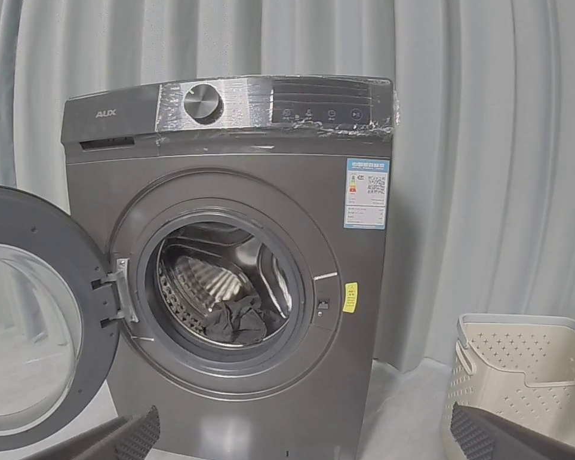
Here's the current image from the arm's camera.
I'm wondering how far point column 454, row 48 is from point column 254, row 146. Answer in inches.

Straight line: 30.8 inches.

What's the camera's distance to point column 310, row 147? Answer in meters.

Close to 0.479 meters.

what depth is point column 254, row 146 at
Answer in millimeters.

Roughly 485 millimeters.

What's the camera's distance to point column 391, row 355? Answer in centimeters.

Around 103.6 centimeters.

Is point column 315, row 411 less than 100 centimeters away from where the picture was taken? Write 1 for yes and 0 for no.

1

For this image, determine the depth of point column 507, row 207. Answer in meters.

About 0.868 meters.

